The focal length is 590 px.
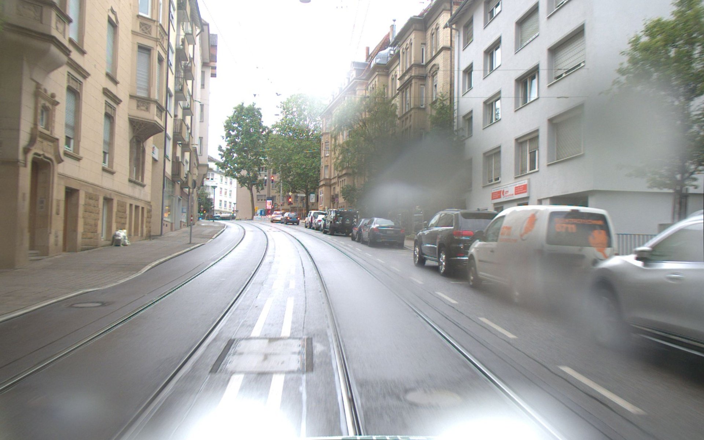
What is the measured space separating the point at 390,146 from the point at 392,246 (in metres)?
24.5

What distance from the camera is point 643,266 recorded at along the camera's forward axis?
688cm

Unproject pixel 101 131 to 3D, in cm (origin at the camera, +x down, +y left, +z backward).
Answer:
(-309, 981, -2265)

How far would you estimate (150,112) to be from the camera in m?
27.3

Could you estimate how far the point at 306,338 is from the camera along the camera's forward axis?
308 inches

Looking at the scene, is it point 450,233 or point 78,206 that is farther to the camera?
point 78,206

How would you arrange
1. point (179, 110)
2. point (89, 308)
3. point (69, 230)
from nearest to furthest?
1. point (89, 308)
2. point (69, 230)
3. point (179, 110)

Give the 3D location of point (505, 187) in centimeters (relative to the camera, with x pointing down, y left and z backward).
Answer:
(-142, -769, -3087)

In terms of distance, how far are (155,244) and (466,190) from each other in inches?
752

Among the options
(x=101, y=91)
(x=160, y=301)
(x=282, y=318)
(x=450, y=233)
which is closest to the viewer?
(x=282, y=318)

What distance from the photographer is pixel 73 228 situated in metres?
20.4

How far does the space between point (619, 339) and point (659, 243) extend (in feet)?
4.12

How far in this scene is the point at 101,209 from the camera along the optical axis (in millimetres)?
22643

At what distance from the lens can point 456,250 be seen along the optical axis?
15.3 meters

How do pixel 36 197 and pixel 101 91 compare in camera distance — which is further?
pixel 101 91

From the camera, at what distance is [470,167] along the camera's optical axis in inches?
1482

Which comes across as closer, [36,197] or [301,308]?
[301,308]

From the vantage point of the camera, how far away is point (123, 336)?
7867 millimetres

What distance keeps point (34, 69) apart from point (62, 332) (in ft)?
35.6

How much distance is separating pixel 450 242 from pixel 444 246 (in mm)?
934

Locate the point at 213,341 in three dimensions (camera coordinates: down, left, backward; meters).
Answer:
(1.53, 1.86, -7.63)

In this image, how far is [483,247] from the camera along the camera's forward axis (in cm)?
1313

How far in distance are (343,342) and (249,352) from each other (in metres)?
1.17
